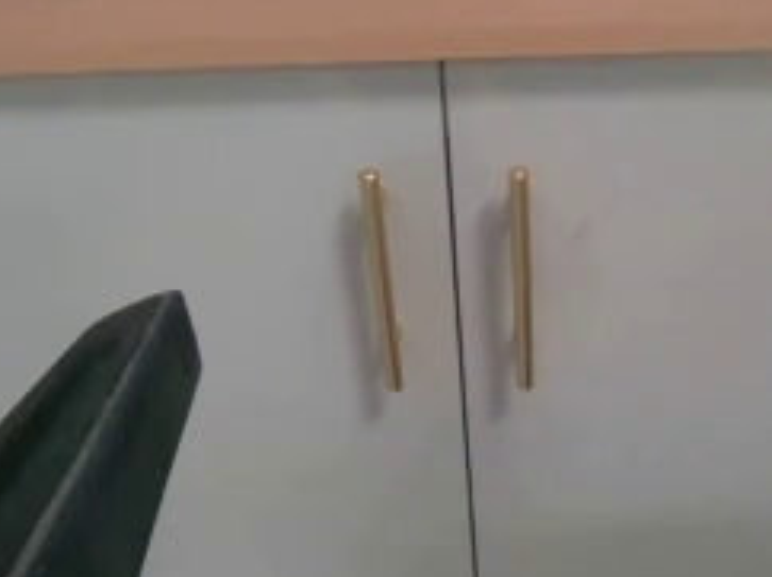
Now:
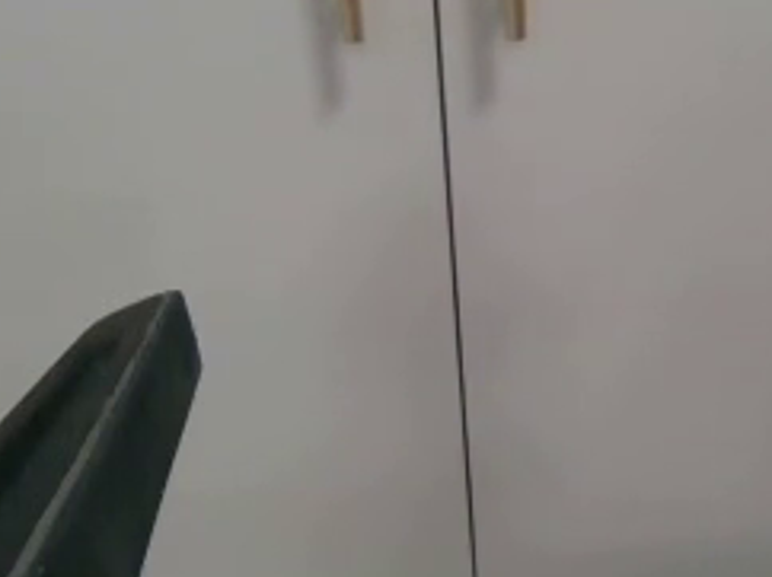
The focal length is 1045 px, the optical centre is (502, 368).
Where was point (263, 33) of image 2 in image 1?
[318, 371]
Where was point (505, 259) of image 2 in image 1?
[515, 521]
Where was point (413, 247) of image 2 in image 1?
[438, 513]
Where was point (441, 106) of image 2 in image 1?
[463, 418]
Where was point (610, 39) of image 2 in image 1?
[603, 374]
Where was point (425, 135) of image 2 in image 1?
[450, 438]
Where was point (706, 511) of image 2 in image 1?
out of view
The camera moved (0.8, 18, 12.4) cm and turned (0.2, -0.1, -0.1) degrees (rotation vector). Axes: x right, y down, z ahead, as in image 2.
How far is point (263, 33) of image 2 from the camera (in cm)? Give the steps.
Match in image 1: (318, 371)
Lens distortion: small
Without the rotation = (318, 371) rotated by (-0.2, 0.1, 0.1) degrees = (320, 374)
Parallax in y = 374 − 33 = 341 px
Pixels from centre = 374 − 368 = 6 px
Depth = (focal length × move down − pixels from centre × move ahead) / parallax = (1045 × 18 − 6 × 12.4) / 341 = (18810 − 74.4) / 341 = 18735.6 / 341 = 54.9 cm
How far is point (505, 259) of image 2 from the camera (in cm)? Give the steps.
Match in image 1: (515, 521)
Lens distortion: small
Without the rotation = (515, 521) rotated by (-0.2, 0.1, 0.1) degrees = (517, 525)
Parallax in y = 525 − 259 = 266 px
Pixels from centre = 525 − 368 = 157 px
Depth = (focal length × move down − pixels from centre × move ahead) / parallax = (1045 × 18 − 157 × 12.4) / 266 = (18810 − 1946.8) / 266 = 16863.2 / 266 = 63.4 cm
